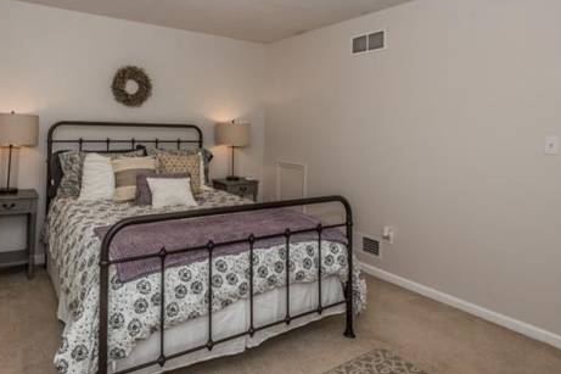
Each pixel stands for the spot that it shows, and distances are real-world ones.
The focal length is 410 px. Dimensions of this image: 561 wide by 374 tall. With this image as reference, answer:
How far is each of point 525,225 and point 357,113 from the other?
1606 mm

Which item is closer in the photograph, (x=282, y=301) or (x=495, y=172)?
(x=282, y=301)

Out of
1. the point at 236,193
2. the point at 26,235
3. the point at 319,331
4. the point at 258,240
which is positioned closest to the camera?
the point at 258,240

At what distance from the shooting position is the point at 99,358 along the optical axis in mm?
1804

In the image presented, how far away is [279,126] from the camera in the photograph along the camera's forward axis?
488 centimetres

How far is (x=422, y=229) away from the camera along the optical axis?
142 inches

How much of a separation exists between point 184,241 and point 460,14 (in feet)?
8.72

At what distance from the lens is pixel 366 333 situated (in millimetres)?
2918

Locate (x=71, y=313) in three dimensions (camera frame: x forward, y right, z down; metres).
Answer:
(2.23, -1.18, 0.70)

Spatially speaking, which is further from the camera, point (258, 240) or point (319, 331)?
point (319, 331)

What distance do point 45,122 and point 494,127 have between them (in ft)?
12.2

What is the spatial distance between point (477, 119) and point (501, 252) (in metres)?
0.94

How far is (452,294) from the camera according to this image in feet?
11.4

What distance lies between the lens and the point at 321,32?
426 centimetres

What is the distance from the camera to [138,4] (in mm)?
3328

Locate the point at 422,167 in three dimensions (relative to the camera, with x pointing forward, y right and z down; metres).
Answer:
(3.56, 1.13, -0.19)

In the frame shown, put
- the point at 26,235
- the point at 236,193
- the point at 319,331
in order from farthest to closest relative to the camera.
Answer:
the point at 236,193, the point at 26,235, the point at 319,331

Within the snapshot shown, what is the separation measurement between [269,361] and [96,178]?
1930 millimetres

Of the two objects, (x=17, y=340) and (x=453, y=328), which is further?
(x=453, y=328)

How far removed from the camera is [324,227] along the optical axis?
269 cm

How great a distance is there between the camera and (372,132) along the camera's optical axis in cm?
388

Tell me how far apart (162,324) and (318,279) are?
105 centimetres

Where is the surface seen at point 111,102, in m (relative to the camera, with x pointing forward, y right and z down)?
(3.88, -1.72, -0.85)
